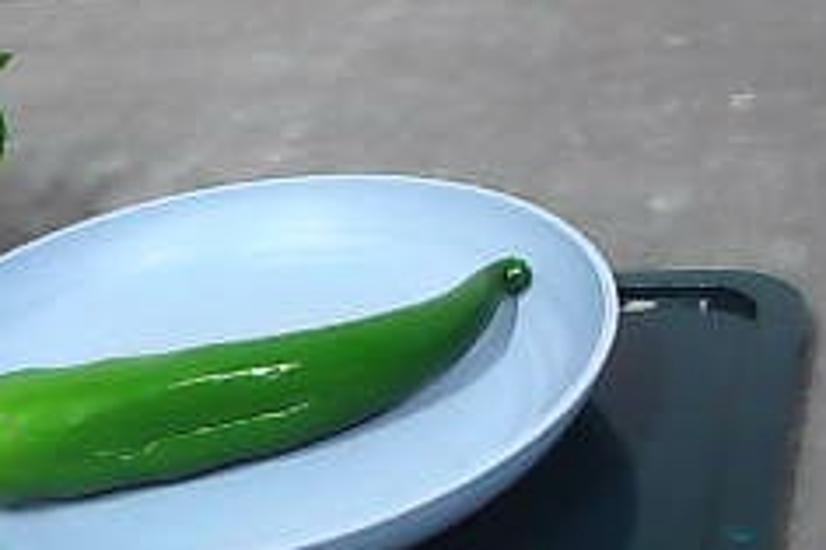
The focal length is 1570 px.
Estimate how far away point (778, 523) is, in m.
0.346
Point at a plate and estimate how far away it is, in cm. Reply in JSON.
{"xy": [257, 257], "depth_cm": 46.5}
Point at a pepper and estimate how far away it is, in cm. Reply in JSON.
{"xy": [47, 432], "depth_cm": 37.3}
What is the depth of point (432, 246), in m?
0.445
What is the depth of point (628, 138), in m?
0.540
